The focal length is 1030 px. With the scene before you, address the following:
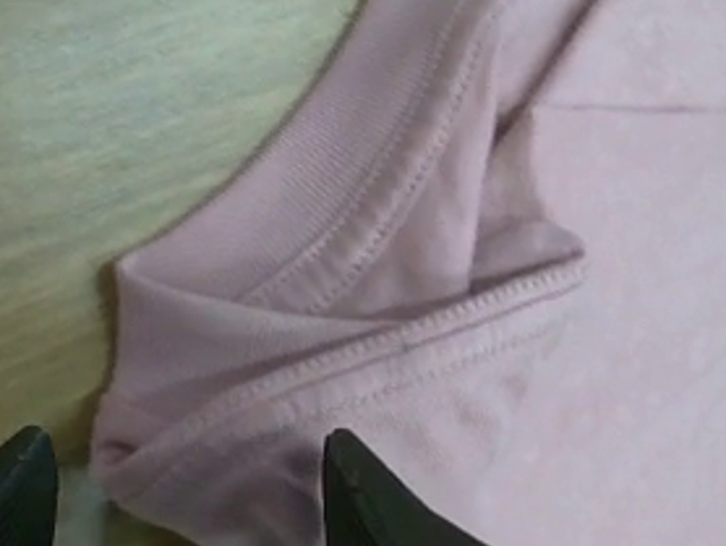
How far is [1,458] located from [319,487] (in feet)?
0.171

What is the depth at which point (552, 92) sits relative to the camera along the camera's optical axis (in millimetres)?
213

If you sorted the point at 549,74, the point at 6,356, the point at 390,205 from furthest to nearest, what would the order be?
the point at 549,74, the point at 390,205, the point at 6,356

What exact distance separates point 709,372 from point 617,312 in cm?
3.4

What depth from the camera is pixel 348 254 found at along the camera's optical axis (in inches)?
7.12

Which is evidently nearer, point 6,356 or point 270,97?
point 6,356

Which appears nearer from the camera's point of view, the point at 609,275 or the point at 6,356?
the point at 6,356

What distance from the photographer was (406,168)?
183mm

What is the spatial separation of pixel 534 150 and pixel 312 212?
5.1 centimetres

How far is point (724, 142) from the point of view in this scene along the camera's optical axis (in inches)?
9.57

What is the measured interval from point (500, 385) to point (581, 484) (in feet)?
0.222

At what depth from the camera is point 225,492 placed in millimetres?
156

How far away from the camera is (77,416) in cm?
16.8

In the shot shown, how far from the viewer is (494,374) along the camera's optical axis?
0.564ft

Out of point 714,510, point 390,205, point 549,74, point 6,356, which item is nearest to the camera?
point 6,356

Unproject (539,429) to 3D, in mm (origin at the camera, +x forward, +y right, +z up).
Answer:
(222, 37, -33)

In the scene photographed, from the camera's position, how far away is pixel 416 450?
167 mm

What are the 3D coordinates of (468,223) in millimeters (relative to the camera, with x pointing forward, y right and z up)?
(178, 17, 8)

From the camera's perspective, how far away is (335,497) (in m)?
0.135

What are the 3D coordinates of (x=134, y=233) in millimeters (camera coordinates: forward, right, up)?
(171, -39, 7)

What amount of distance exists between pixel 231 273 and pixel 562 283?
0.056 m

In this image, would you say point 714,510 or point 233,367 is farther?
point 714,510

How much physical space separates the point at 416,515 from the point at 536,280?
75mm
